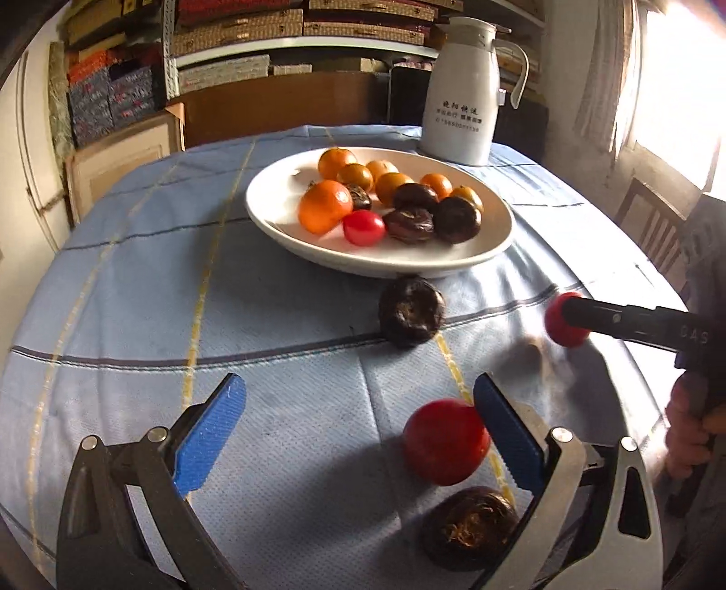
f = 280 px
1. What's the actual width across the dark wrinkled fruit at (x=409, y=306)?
I'd put it at 3.9 cm.
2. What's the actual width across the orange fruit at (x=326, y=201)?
I'd put it at 4.4 cm.
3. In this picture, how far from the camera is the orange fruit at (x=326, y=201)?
That's 19.6 cm.
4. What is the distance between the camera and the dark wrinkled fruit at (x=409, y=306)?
16.1 cm or so.
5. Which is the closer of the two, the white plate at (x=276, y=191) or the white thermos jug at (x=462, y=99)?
That's the white plate.
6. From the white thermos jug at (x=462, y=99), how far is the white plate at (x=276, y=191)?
approx 36.1 cm
